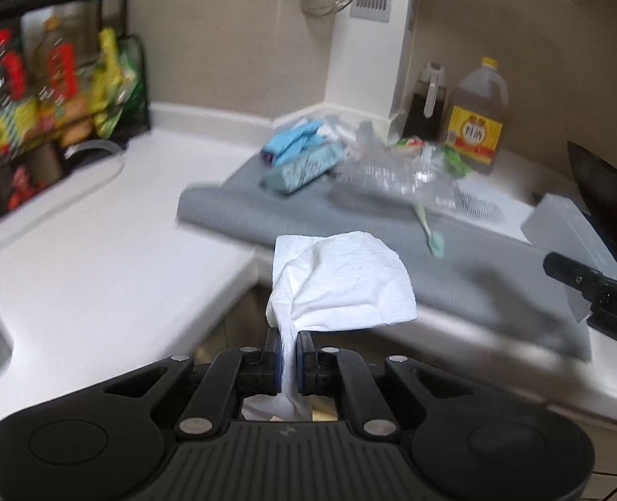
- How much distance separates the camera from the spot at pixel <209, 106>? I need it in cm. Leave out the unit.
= 54.5
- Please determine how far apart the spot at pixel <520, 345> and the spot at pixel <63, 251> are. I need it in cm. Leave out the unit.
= 52.0
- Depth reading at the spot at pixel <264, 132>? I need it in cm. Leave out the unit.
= 52.0
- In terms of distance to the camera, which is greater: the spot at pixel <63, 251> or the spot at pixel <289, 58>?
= spot at pixel <289, 58>
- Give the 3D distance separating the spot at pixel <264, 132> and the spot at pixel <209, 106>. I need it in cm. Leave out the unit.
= 13.8
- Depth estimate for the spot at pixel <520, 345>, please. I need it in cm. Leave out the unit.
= 25.4
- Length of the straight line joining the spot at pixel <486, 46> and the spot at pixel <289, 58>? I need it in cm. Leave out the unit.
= 50.1
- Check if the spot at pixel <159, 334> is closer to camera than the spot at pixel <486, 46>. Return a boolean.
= True
